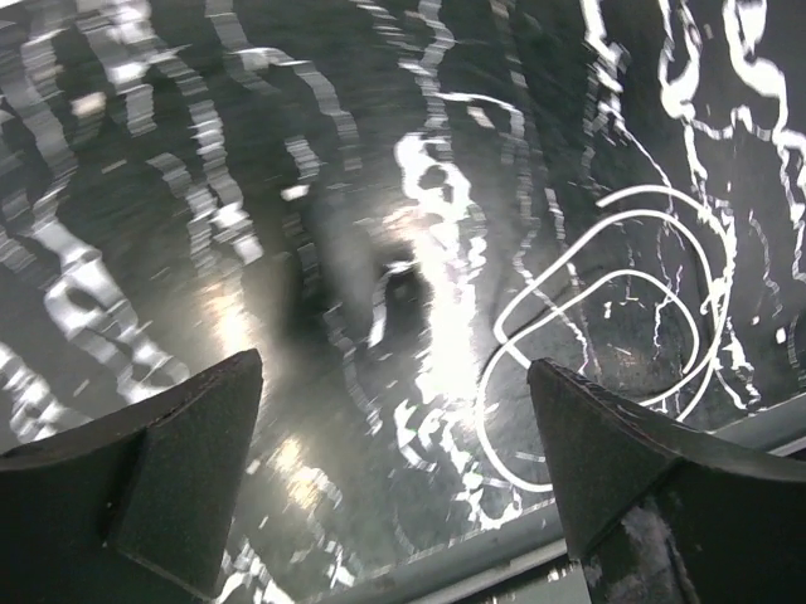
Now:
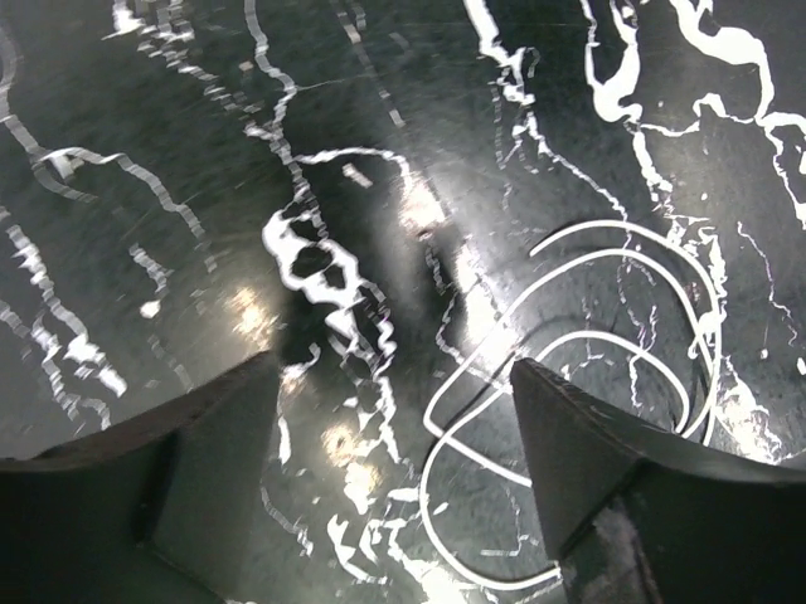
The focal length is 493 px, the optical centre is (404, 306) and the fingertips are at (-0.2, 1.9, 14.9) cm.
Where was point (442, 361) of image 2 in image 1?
[515, 279]
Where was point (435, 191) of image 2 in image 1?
[536, 142]
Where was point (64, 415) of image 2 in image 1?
[202, 269]
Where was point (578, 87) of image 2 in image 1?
[653, 85]
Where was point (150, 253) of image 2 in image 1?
[311, 145]
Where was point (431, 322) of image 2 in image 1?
[513, 246]
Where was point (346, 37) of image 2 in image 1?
[492, 10]
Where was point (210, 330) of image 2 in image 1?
[339, 219]
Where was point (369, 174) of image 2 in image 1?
[492, 118]
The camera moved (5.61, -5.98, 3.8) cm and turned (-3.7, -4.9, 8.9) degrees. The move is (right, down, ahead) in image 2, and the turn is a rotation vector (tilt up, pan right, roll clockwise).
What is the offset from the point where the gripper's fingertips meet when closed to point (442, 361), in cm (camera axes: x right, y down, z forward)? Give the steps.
Same point in image 1: (515, 279)
Lens distortion: small
Without the rotation = (515, 279) rotated by (3.7, 4.9, -8.9) degrees = (553, 225)
Shift in y = 225 − 361 = -136 px
Pixels from centre = 225 − 306 = -81 px
Depth = (focal length × move down − pixels from centre × move ahead) / shift = (493 × (-5.98) − (-81) × 3.8) / (-136) = (-2948.14 − (-307.8)) / (-136) = -2640.34 / (-136) = 19.4 cm
Right of the camera = (x − centre x) × depth / focal length = (442 − 404) × 19.4 / 493 = 1.5 cm
Down from the camera = (y − centre y) × depth / focal length = (361 − 306) × 19.4 / 493 = 2.2 cm
From the fingertips = (right, down, depth) − fingertips = (1.5, 2.2, 19.4) − (-0.2, 1.9, 14.9) = (1.7, 0.3, 4.5) cm
Between the fingers? no
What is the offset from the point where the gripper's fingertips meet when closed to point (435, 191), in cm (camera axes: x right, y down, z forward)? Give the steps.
Same point in image 1: (536, 142)
Lens distortion: small
Without the rotation = (536, 142) rotated by (3.7, 4.9, -8.9) degrees = (555, 78)
Shift in x = 555 − 435 = 120 px
Pixels from centre = 555 − 404 = 151 px
Depth = (focal length × move right − pixels from centre × move ahead) / shift = (493 × 5.61 − 151 × 3.8) / 120 = (2765.73 − 573.8) / 120 = 2191.93 / 120 = 18.3 cm
Right of the camera = (x − centre x) × depth / focal length = (435 − 404) × 18.3 / 493 = 1.2 cm
Down from the camera = (y − centre y) × depth / focal length = (191 − 306) × 18.3 / 493 = -4.3 cm
From the fingertips = (right, down, depth) − fingertips = (1.2, -4.3, 18.3) − (-0.2, 1.9, 14.9) = (1.4, -6.2, 3.4) cm
Between the fingers? no
